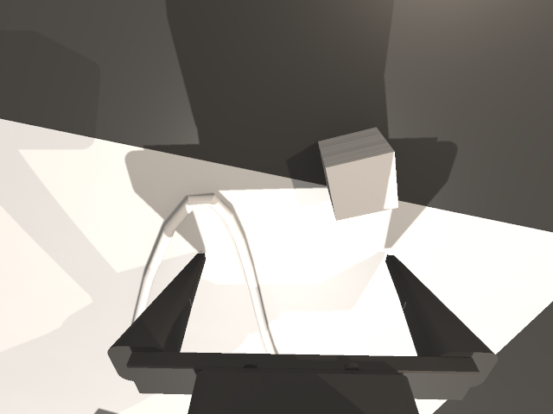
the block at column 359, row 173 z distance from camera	11.8cm
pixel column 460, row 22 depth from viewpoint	11.3cm
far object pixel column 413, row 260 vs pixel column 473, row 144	pixel column 413, row 260
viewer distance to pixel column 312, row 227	16.3cm
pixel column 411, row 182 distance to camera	14.9cm
